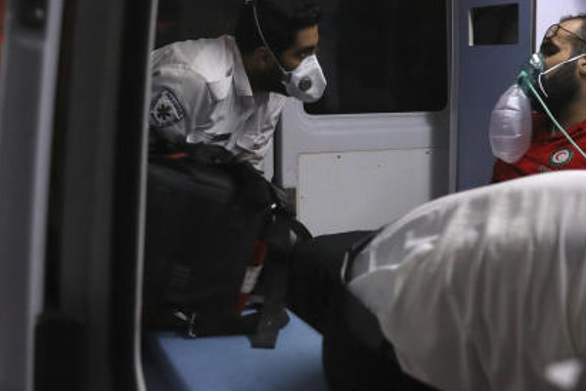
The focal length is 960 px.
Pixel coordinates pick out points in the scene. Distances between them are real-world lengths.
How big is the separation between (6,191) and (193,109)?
2.37m

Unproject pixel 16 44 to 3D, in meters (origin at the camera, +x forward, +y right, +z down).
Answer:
(1.16, -0.33, -0.18)

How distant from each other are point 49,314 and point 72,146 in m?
0.23

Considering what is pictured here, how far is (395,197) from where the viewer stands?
521 cm

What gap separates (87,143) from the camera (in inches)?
50.9

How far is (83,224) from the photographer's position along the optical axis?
4.30ft

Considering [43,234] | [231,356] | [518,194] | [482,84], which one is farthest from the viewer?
[482,84]

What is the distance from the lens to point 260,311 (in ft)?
8.50

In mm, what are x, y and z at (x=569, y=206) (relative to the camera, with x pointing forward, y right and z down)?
(1500, 429, 17)

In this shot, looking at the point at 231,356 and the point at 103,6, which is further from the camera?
the point at 231,356

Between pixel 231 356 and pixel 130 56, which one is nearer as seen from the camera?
pixel 130 56

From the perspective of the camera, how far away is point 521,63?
14.9ft

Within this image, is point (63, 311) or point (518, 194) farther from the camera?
point (518, 194)

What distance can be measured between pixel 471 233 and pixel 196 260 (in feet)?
3.46

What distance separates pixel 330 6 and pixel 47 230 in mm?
3823

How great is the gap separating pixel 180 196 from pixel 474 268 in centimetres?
108

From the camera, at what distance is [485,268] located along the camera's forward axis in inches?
60.8

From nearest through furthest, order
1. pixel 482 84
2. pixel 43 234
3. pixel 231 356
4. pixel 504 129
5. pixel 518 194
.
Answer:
pixel 43 234 → pixel 518 194 → pixel 231 356 → pixel 504 129 → pixel 482 84

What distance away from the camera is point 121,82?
4.22ft

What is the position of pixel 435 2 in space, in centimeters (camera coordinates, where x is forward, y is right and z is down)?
(513, 75, -102)

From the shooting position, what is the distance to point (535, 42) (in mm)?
4473

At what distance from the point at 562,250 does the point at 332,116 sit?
3577mm

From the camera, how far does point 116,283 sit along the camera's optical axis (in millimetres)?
1324
